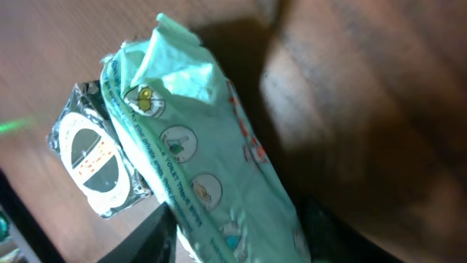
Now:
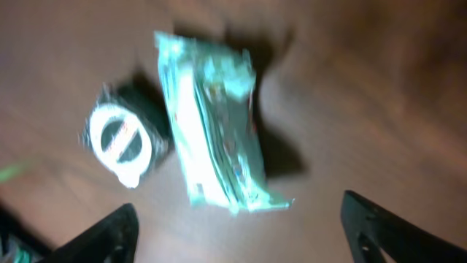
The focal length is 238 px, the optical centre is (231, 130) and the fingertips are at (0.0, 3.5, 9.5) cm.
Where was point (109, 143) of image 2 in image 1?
[79, 160]
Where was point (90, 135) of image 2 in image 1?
[59, 143]
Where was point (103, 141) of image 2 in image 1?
[73, 155]
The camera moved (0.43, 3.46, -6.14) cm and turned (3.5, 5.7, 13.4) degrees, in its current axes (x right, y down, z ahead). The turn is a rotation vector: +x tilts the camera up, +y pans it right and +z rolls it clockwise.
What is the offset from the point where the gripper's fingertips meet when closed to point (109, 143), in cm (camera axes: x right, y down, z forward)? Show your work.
Same point in image 1: (79, 160)
Lens distortion: small
With the camera's turn undone = (79, 160) rotated by (-3.5, -5.7, -13.4) degrees = (55, 218)
Disparity in y = 218 - 143 = 75 px
Pixels from centre = 218 - 130 = 88 px
Depth = (focal length · move down - pixels from centre · move ahead) / disparity = (238 · 3.46 - 88 · (-6.14)) / 75 = (823.48 - (-540.32)) / 75 = 1363.8 / 75 = 18.2 cm
Right of the camera = (x - centre x) · depth / focal length = (109 - 231) · 18.2 / 238 = -9.3 cm
Down from the camera = (y - centre y) · depth / focal length = (143 - 130) · 18.2 / 238 = 1.0 cm
Offset = (right, down, depth) - fingertips = (-9.3, 1.0, 18.2) - (0.0, 3.5, 9.5) = (-9.3, -2.5, 8.7) cm
Between the fingers? no
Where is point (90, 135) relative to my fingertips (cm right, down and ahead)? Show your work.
Same point in image 1: (59, 143)
Lens distortion: small
With the camera's turn undone = (59, 143) rotated by (-3.5, -5.7, -13.4) degrees = (29, 205)
Disparity in y = 205 - 135 = 70 px
Pixels from centre = 205 - 130 = 75 px
Depth = (focal length · move down - pixels from centre · move ahead) / disparity = (238 · 3.46 - 75 · (-6.14)) / 70 = (823.48 - (-460.5)) / 70 = 1283.98 / 70 = 18.3 cm
Right of the camera = (x - centre x) · depth / focal length = (90 - 231) · 18.3 / 238 = -10.8 cm
Down from the camera = (y - centre y) · depth / focal length = (135 - 130) · 18.3 / 238 = 0.4 cm
Offset = (right, down, depth) - fingertips = (-10.8, 0.4, 18.3) - (0.0, 3.5, 9.5) = (-10.8, -3.1, 8.8) cm
Between the fingers? no
